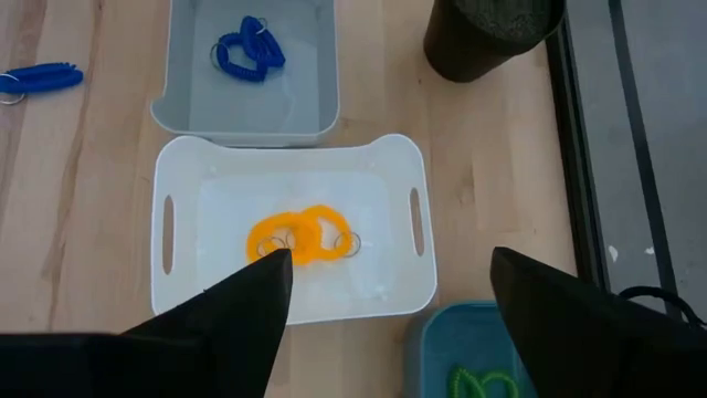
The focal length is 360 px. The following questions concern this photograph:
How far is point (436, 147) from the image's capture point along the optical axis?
0.375m

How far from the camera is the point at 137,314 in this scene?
29.0 cm

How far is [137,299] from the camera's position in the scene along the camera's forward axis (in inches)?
11.52

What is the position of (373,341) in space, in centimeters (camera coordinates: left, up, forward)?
(-1.7, -12.6, 32.0)

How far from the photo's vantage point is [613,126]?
146.4 centimetres

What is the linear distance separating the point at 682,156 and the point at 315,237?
6.092 feet

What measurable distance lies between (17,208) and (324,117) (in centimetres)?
26.7

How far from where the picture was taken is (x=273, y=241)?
0.316 meters

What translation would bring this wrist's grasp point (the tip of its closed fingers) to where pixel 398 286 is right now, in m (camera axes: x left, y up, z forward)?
(-0.028, -0.058, 0.208)

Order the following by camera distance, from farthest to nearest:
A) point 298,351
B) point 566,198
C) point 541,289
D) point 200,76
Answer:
point 566,198 > point 200,76 > point 298,351 > point 541,289

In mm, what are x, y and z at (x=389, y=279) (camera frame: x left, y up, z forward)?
(-32, -72, 331)

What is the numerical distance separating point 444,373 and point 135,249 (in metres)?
0.292

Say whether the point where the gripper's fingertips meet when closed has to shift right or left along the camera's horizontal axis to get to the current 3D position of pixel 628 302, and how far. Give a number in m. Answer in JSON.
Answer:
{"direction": "right", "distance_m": 0.044}

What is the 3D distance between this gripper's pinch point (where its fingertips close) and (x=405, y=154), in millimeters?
192

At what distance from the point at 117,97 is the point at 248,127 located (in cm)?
12.0

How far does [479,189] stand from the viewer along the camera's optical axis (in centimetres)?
37.3

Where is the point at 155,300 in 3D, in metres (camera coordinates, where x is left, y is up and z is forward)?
(0.125, -0.062, 0.221)

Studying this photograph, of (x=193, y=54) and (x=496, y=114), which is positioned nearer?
(x=193, y=54)

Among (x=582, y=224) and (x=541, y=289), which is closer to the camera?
(x=541, y=289)

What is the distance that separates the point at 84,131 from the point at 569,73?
1.669 ft

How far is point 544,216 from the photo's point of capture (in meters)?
0.381

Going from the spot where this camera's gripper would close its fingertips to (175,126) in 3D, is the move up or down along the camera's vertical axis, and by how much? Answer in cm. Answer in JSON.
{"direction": "up", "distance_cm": 8.0}

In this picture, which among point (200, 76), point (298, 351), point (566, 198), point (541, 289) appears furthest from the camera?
point (566, 198)

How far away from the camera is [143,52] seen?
33.9 cm

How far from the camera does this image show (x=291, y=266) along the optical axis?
4.03 inches

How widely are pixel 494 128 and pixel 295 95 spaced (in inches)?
8.59
